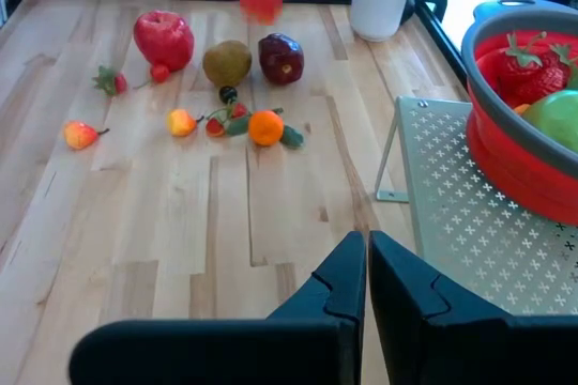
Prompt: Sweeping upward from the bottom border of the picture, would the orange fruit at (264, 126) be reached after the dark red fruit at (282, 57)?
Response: no

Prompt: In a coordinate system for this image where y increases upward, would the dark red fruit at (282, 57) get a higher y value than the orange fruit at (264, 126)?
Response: yes

